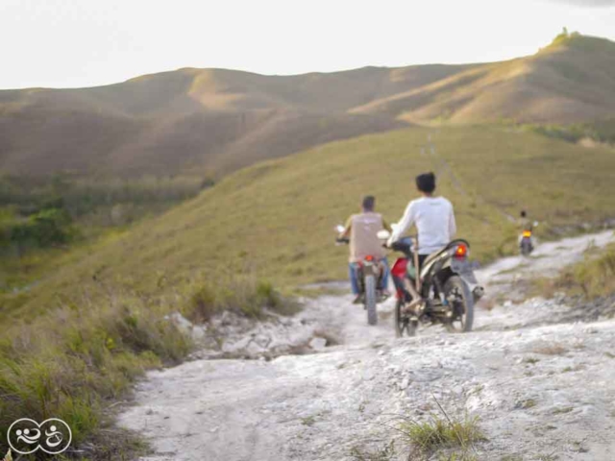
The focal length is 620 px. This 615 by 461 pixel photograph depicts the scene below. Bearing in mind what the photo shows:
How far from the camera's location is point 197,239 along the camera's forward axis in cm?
3081

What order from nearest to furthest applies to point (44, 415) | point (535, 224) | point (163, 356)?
point (44, 415) → point (163, 356) → point (535, 224)

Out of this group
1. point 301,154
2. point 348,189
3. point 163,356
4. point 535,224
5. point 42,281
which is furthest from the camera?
point 301,154

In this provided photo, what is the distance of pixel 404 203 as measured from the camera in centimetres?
2852

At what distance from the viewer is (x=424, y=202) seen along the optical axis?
6.63 meters

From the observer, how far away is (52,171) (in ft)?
165

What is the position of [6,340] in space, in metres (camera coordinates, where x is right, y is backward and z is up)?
(-2.61, -5.35, -0.95)

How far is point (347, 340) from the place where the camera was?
7965mm

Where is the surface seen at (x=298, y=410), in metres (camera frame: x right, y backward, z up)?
(-0.06, -4.17, -1.22)

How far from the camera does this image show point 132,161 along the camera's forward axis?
73.0 m

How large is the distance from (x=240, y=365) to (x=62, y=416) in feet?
6.72

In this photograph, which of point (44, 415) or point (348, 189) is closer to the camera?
point (44, 415)

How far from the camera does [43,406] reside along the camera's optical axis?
12.4 feet

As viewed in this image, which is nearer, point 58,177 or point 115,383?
point 115,383

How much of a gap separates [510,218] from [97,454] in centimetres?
2082

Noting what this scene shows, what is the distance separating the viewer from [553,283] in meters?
8.84

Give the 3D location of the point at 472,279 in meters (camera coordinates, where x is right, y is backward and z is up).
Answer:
(1.63, -6.11, -0.49)

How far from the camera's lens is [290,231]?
27.9 metres

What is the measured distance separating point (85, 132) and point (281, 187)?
38988 mm

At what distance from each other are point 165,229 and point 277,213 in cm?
781

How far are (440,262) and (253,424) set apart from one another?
3.06m

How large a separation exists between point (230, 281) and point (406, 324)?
2.48m

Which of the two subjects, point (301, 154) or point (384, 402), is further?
point (301, 154)
